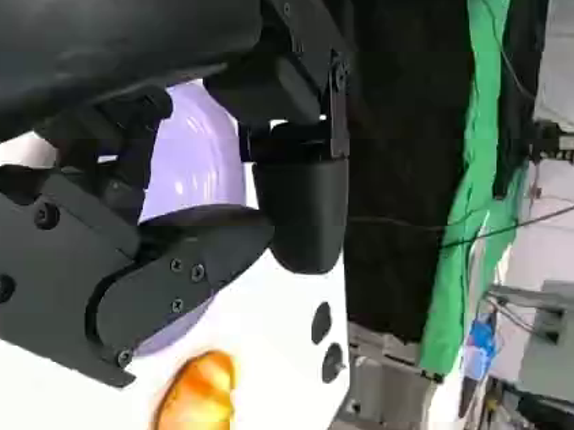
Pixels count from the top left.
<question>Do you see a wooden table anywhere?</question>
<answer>no</answer>
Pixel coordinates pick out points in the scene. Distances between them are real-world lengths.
<question>How far is pixel <38, 378> located from pixel <464, 31>?</question>
<answer>Approximately 0.801 meters.</answer>
